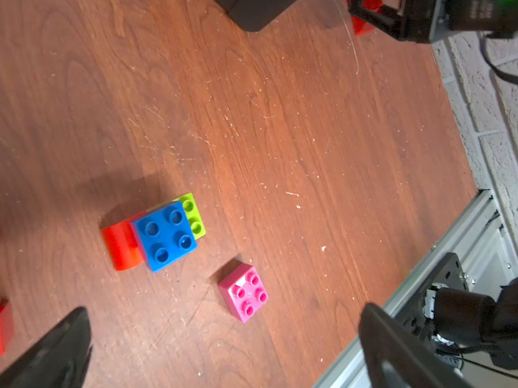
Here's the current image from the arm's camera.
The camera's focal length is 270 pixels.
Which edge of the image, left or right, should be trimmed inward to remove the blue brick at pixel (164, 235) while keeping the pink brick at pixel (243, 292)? left
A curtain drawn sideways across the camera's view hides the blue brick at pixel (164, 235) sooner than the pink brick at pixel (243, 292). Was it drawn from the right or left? left
